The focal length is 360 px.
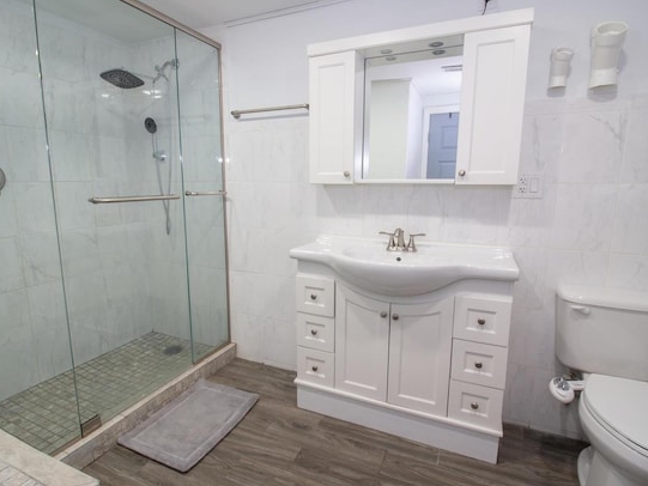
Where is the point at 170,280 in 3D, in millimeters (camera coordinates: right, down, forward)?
(-1041, 256, 2391)

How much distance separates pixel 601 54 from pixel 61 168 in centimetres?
270

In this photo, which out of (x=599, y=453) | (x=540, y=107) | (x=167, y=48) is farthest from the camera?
(x=167, y=48)

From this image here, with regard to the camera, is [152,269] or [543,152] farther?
[152,269]

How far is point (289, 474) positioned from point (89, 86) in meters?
2.31

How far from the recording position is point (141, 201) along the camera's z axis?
7.24ft

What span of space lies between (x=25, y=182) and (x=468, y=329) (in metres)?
2.37

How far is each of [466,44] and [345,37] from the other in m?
0.66

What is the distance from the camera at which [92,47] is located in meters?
1.99

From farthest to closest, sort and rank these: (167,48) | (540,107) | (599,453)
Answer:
(167,48), (540,107), (599,453)

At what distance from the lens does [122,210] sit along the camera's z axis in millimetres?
2223

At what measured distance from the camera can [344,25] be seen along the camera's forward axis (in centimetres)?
193

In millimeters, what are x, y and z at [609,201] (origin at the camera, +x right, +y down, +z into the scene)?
(1243, -180, 1603)

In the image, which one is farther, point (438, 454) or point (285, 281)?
point (285, 281)

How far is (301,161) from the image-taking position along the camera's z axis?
2131 mm

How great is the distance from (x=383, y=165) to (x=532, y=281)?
924 mm

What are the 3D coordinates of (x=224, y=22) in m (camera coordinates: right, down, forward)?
(-0.62, -1.38, 2.22)

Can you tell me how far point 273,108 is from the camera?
210 centimetres

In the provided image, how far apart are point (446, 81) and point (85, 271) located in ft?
7.45

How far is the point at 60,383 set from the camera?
1.98 metres

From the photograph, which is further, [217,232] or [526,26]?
[217,232]

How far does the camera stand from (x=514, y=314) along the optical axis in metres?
1.81

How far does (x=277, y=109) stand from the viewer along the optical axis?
2.10 meters
